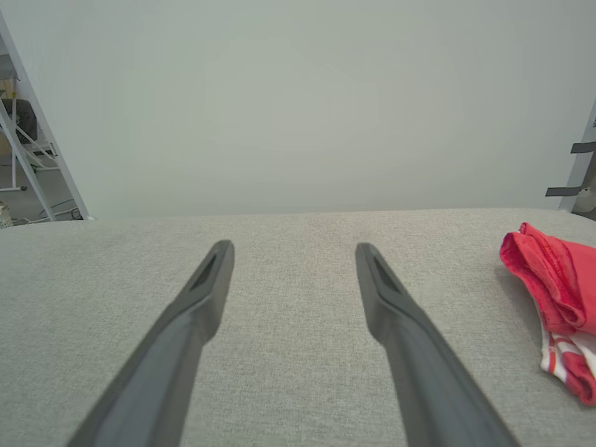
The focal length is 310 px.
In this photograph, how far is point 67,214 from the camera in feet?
5.041

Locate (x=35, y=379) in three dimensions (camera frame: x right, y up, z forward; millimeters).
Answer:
(-224, -133, 241)

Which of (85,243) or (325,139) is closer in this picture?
(85,243)

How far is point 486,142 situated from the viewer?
62.4 cm

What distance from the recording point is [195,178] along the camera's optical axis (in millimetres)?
742

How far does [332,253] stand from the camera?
366mm

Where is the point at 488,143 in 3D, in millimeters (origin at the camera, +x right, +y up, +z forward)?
(382, 161, 624)

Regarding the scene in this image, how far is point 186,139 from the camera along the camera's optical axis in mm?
696

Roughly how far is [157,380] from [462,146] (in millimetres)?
705

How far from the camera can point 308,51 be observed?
57.9 cm

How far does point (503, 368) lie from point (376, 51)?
21.46 inches

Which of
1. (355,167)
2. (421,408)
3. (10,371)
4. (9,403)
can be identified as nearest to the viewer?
(421,408)

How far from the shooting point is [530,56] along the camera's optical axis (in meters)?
0.542

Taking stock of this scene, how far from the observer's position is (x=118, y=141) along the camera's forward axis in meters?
0.720

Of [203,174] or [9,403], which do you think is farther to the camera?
[203,174]

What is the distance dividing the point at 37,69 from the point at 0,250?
0.465 metres

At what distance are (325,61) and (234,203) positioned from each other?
382 millimetres

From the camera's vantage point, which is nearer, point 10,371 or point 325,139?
point 10,371

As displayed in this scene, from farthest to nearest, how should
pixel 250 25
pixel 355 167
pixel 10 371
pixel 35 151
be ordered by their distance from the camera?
pixel 35 151 → pixel 355 167 → pixel 250 25 → pixel 10 371

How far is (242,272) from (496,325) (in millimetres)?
245

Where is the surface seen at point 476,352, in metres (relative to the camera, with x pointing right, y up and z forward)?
(0.137, -0.099, 0.238)

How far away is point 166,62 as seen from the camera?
2.023ft
